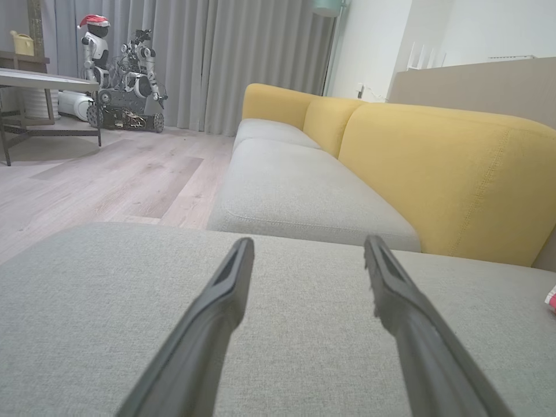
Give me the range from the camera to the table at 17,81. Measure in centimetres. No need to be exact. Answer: Maybe 157 cm.
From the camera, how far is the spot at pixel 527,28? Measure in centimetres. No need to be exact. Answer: About 113 cm from the camera.
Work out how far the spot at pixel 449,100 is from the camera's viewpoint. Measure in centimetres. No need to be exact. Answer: Roughly 123 cm.
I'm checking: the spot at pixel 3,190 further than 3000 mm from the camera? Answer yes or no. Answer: No.
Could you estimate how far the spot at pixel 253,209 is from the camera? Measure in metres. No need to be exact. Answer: The camera is 0.69 m from the spot at pixel 253,209.
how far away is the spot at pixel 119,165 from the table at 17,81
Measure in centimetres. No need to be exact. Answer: Just about 63 cm.
